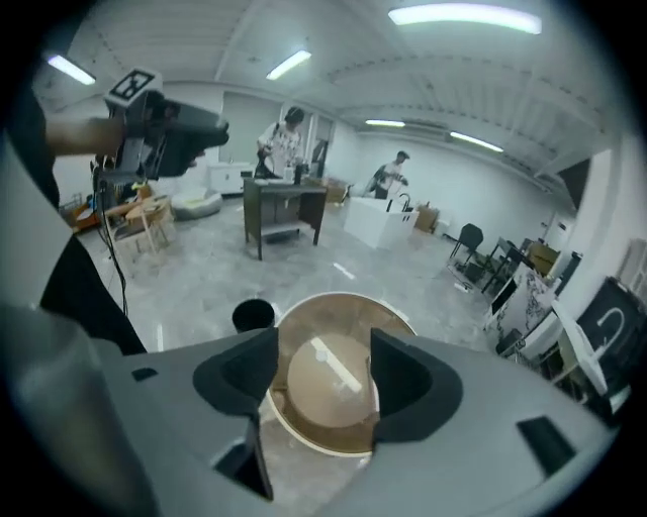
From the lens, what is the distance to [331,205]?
3.768 m

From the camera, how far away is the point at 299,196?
184.4 centimetres

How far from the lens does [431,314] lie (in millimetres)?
1206

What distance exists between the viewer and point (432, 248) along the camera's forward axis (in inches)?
104.60

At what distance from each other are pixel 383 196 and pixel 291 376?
3.303 metres

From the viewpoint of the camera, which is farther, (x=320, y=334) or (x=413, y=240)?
(x=413, y=240)

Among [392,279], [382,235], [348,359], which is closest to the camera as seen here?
[348,359]

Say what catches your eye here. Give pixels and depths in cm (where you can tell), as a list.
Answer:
- strip (335, 366): 61.2 cm
- bin (253, 315): 83.3 cm
- table (302, 429)

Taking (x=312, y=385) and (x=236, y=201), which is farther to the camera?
(x=236, y=201)

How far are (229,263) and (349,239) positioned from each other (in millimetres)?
1573

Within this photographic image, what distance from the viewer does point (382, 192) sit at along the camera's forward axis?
2924mm

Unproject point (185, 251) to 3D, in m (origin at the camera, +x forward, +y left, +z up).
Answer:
(1.298, 1.453, 0.040)

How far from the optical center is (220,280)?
1125mm

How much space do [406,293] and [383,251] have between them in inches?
31.69

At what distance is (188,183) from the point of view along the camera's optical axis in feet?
7.923

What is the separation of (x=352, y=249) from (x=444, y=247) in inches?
99.98

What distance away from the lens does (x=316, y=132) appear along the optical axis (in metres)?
3.796

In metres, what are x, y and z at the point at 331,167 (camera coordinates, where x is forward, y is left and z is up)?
(4.549, -0.288, 2.895)
